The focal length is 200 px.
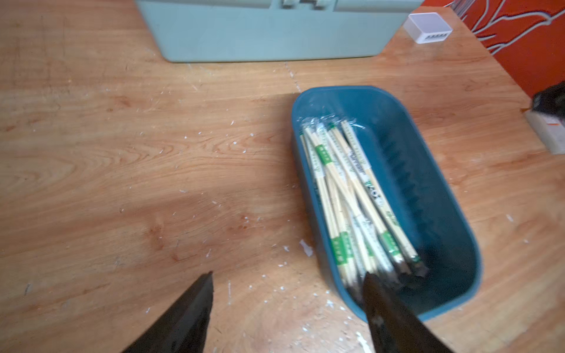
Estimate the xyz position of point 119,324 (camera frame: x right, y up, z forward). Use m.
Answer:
(-0.149, -0.129, 0.178)

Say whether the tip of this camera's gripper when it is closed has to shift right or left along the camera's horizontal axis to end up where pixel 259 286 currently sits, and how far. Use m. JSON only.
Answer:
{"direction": "left", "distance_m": 0.027}

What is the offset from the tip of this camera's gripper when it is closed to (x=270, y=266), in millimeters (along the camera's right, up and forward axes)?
(-16, -48, 123)

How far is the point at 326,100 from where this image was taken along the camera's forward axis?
265 mm

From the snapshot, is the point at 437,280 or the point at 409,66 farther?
the point at 409,66

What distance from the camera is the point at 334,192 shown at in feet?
0.841

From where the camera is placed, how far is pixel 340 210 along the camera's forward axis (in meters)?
0.247

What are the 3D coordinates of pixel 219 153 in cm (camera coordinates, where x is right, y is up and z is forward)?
(-8.6, 2.2, 26.0)

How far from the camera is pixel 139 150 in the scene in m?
0.244

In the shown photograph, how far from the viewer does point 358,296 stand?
0.206m

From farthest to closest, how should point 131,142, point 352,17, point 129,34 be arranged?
point 129,34 → point 352,17 → point 131,142

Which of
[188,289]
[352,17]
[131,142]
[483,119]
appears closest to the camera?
[188,289]

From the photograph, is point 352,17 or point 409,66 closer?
point 352,17

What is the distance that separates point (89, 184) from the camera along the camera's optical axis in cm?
21.9

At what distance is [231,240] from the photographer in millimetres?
221

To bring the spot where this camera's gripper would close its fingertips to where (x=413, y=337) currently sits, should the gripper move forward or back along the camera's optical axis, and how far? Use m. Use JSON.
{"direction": "back", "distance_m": 0.037}

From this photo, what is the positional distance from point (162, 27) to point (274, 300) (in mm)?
331

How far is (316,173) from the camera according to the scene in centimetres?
26.2

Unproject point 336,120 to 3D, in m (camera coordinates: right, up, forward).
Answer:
(0.078, 0.072, 0.299)

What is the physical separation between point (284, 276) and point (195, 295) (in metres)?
0.153

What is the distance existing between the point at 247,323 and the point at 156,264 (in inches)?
4.20

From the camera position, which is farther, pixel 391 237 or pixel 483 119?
pixel 483 119

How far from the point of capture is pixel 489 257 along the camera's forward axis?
0.269m

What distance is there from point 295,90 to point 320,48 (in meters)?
0.084

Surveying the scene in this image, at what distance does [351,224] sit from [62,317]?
29.1 centimetres

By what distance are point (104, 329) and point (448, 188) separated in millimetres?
370

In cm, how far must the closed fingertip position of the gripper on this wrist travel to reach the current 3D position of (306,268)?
14.1
